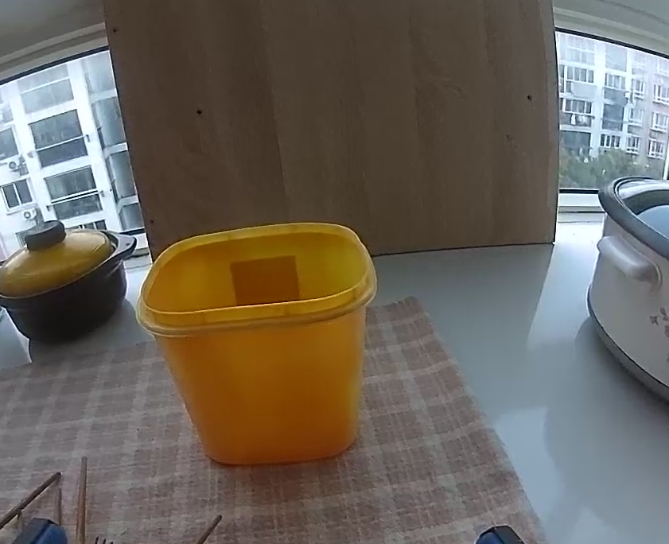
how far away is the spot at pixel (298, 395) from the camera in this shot 29.7 cm
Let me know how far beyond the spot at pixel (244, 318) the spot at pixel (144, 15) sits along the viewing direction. 22.1 cm
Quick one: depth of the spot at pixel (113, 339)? 49.3 cm
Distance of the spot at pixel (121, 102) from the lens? 51.1 cm
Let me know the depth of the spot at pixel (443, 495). 30.8 cm
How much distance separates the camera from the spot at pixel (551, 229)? 66.2 cm
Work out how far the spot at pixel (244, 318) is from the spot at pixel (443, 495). 18.6 cm
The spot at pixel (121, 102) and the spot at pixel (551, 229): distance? 58.6 cm
